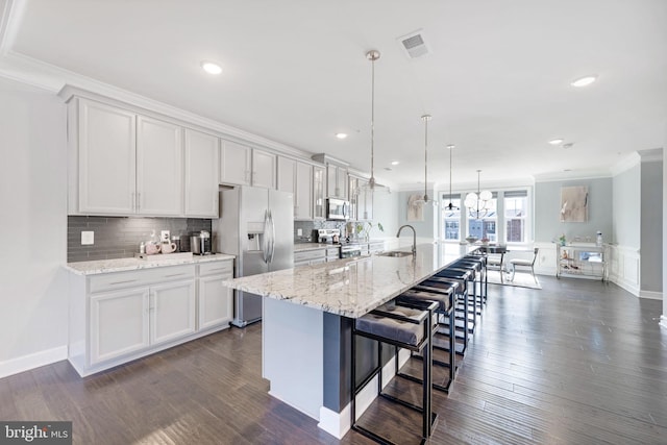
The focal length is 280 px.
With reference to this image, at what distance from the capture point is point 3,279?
7.59 feet

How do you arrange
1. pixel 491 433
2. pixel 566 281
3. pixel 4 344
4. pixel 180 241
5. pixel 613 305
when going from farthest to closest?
pixel 566 281
pixel 613 305
pixel 180 241
pixel 4 344
pixel 491 433

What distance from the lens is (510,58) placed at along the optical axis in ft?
7.09

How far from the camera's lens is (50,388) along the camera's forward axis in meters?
2.15

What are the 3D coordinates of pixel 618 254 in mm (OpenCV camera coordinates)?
(5998, 680, 5859)

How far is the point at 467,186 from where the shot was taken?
8273mm

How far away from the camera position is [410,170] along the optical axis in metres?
6.64

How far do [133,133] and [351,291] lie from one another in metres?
2.72

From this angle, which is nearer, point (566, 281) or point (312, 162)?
point (312, 162)

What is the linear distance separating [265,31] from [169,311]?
263 centimetres

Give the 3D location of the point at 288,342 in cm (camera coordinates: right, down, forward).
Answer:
(-32, 83, 194)

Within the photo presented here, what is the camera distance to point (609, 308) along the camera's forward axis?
4.25 meters

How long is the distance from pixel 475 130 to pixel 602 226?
5.20m

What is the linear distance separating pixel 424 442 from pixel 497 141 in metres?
4.20

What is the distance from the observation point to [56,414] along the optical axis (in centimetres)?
187

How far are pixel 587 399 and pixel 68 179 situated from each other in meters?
4.67

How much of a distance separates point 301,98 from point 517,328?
147 inches

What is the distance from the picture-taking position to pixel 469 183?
324 inches

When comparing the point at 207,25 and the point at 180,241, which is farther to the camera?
the point at 180,241

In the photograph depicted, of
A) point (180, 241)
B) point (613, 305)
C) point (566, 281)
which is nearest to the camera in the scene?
point (180, 241)

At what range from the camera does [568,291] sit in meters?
5.36

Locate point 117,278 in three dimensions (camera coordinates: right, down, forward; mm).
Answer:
(-1887, 491, 2430)
